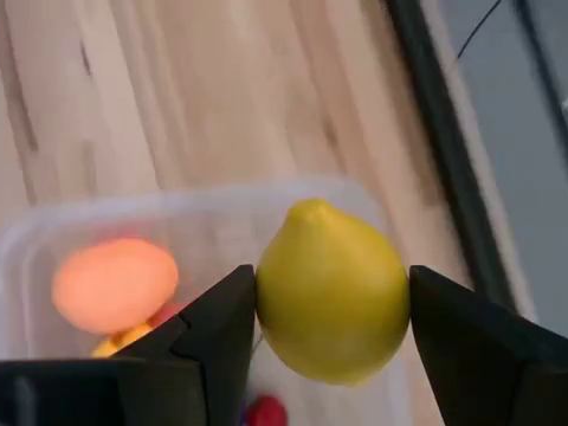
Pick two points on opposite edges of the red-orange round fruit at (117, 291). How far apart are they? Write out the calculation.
True size: about 4.4 cm
Opposite edges: (102, 242), (129, 328)
Size in pixels = sqrt((129 - 102)^2 + (328 - 242)^2) = 90 px
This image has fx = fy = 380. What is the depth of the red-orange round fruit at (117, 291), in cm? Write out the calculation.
Distance from the camera = focal length * true size / size in pixels = 380 * 4.4 / 90 = 18.6 cm
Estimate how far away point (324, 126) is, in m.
0.265
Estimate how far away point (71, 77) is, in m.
0.238
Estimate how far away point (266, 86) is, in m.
0.261
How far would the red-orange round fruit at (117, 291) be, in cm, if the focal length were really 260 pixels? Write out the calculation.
Distance from the camera = focal length * true size / size in pixels = 260 * 4.4 / 90 = 12.7 cm
